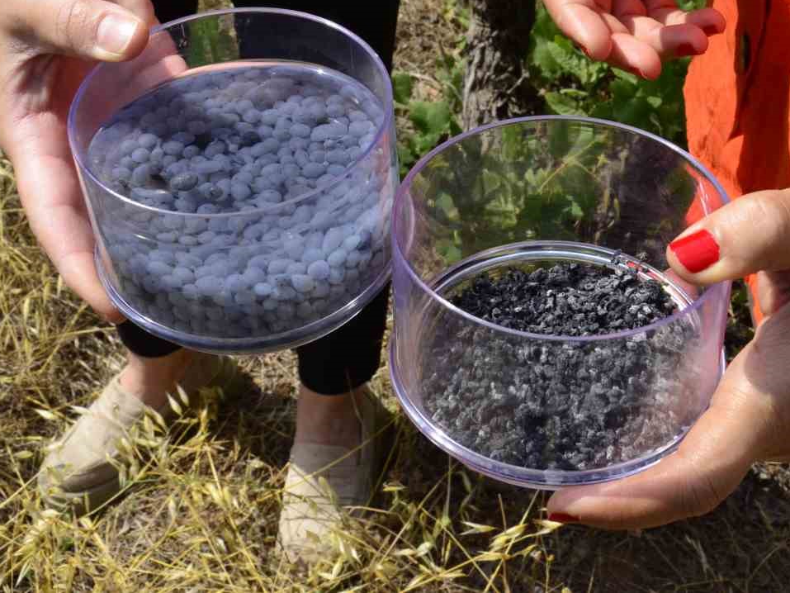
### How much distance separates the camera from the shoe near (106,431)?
0.995 meters

